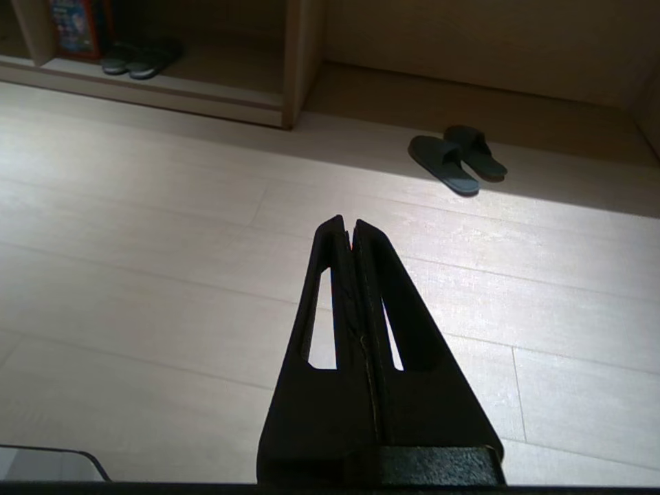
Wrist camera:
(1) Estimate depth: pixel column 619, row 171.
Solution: 54.6 inches
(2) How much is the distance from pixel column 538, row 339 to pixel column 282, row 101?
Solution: 37.8 inches
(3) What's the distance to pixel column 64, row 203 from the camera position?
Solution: 41.3 inches
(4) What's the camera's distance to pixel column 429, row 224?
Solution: 44.8 inches
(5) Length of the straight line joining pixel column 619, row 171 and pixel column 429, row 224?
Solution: 28.0 inches
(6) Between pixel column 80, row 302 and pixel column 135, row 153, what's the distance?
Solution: 20.3 inches
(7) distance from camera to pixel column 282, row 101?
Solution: 53.2 inches
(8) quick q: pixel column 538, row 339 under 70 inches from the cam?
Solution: yes
